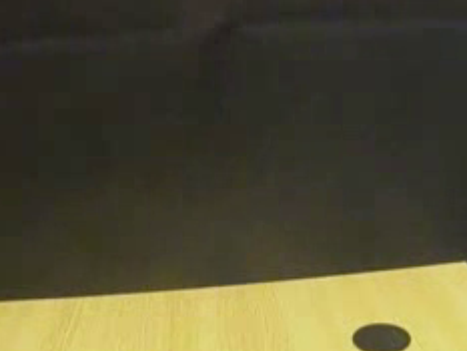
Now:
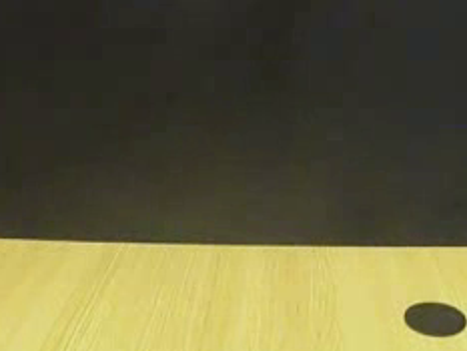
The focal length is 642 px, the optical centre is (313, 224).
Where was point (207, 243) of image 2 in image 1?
[159, 288]
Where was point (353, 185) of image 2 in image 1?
[290, 221]
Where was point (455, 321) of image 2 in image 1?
[401, 340]
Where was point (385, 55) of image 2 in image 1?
[308, 99]
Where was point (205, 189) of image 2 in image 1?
[152, 237]
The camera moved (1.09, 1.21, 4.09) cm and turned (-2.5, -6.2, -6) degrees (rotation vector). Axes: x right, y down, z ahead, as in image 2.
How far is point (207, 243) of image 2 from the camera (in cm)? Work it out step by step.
Match in image 1: (159, 288)
Lens distortion: too large to triangulate
Depth by eye ≈ 64.6 cm
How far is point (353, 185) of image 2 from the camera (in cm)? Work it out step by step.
Match in image 1: (290, 221)
Lens distortion: too large to triangulate
Depth by eye ≈ 61.0 cm
